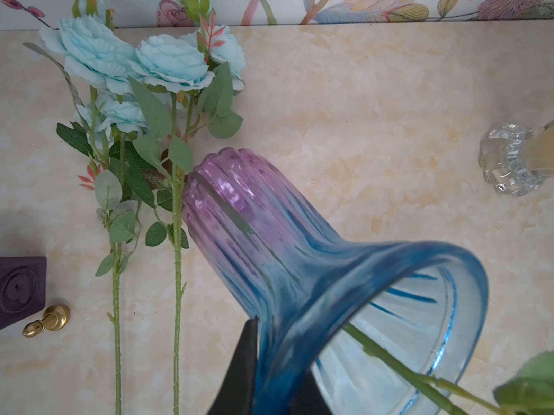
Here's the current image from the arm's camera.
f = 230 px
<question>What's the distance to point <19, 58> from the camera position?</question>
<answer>25.9 centimetres</answer>
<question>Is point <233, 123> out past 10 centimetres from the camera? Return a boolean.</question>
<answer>true</answer>
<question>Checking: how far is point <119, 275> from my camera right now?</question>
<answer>26.2 centimetres</answer>
